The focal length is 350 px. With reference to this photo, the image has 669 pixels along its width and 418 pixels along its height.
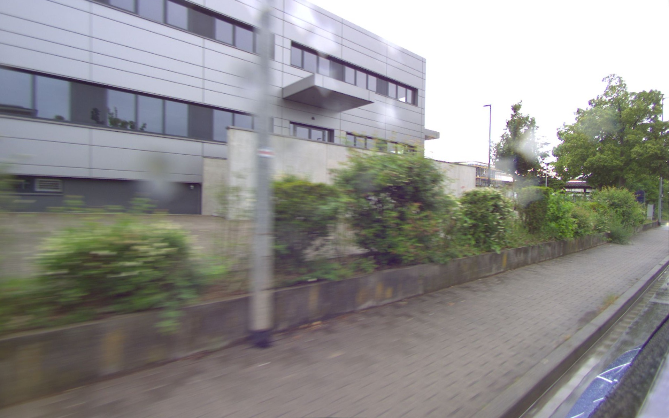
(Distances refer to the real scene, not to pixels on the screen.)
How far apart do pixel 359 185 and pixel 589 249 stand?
10160mm

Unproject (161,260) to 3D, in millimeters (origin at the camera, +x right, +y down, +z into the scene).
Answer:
(-2267, 719, 4643)

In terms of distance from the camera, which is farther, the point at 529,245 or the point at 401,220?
the point at 529,245

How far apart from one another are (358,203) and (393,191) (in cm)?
54

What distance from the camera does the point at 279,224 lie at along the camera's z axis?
373cm

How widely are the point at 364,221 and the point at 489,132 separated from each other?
495 inches

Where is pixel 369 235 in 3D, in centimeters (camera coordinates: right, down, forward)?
(57, 42, 497)

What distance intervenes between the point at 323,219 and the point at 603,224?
1351 cm

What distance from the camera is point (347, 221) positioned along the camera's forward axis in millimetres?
5103

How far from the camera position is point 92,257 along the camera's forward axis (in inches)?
103

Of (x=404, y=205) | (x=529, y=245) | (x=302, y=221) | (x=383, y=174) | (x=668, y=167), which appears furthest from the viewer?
(x=668, y=167)

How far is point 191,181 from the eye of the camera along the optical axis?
14701 millimetres

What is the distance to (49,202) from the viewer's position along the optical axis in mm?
11820

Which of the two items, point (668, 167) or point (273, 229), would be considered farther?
point (668, 167)

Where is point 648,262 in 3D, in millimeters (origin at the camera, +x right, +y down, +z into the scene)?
(8126, 1403, 8829)

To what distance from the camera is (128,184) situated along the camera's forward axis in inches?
523

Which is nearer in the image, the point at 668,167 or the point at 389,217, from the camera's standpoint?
the point at 389,217

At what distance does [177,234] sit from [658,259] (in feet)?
39.1

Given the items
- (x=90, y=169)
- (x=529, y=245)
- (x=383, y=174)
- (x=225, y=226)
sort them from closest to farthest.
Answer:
(x=225, y=226) → (x=383, y=174) → (x=529, y=245) → (x=90, y=169)

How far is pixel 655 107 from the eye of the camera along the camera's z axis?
27.8 meters

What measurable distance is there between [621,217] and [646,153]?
14585 millimetres

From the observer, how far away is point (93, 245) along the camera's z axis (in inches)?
102

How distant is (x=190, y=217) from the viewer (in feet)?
11.1
